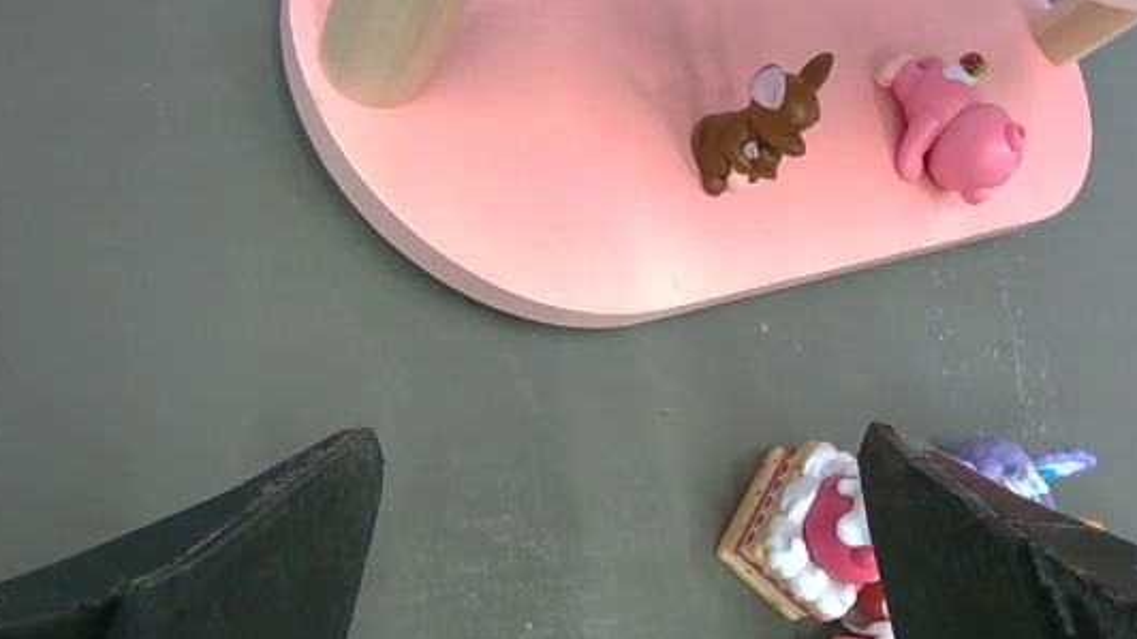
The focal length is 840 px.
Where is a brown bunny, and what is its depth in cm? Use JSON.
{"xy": [744, 142], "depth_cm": 26.7}
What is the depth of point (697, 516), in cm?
27.9
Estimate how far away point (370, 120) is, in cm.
22.8
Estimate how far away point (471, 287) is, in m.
0.239
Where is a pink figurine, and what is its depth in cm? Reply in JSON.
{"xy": [964, 137], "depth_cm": 32.0}
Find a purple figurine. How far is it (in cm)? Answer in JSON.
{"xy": [1054, 466], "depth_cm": 33.3}
